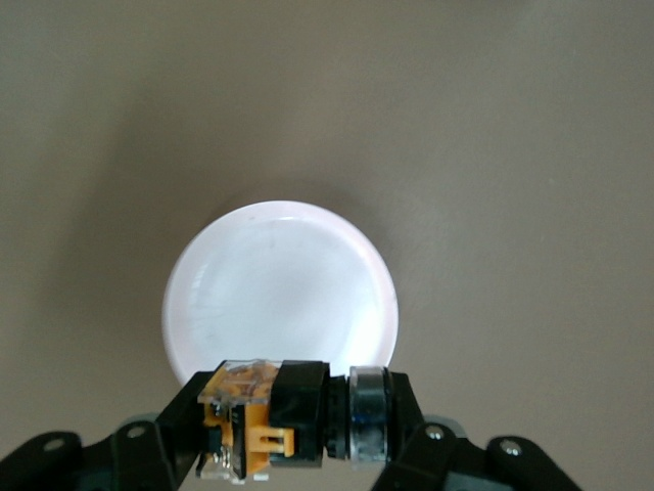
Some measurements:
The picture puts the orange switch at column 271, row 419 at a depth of 12.4 centimetres.
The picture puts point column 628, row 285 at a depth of 31.7 centimetres.
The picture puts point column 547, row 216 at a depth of 32.1 centimetres.
